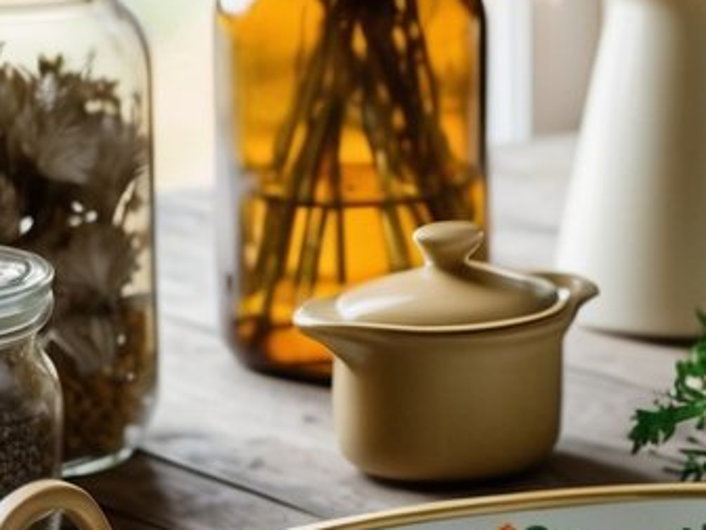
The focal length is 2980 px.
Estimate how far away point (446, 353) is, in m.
1.200
